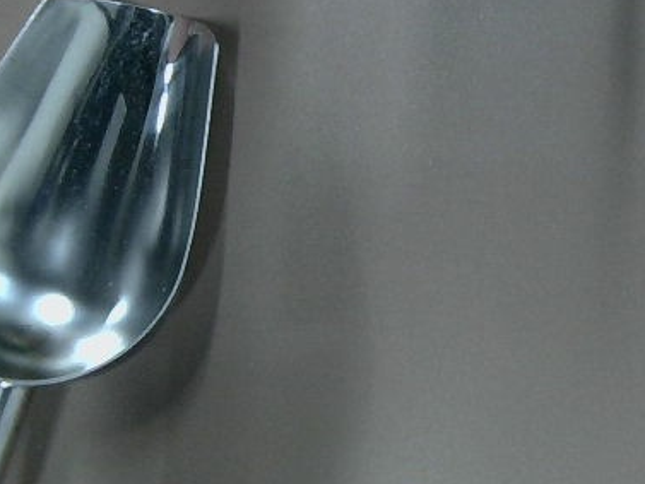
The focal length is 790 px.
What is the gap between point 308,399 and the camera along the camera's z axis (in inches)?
11.28

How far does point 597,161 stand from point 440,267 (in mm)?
68

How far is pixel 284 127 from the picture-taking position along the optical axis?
29.1 centimetres

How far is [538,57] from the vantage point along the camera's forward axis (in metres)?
0.279

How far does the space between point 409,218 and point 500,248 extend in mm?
34

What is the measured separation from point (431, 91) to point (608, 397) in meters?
0.126

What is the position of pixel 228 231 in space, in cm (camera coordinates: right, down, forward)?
(-3.4, -0.4, 29.3)

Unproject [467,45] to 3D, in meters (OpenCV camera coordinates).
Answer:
(0.053, -0.071, 0.283)

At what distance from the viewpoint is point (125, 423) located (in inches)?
11.66

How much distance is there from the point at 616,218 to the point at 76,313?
18.7 cm

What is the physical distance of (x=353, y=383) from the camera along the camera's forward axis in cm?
28.4

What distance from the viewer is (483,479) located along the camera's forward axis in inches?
10.90

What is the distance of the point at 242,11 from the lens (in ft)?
0.970

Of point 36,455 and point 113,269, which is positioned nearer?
point 113,269

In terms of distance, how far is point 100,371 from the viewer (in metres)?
0.265

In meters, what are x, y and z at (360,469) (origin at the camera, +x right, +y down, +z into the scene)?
(0.014, 0.081, 0.283)

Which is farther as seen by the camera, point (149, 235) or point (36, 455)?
point (36, 455)

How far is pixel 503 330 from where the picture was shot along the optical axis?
10.92 inches

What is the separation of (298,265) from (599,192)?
0.365 feet
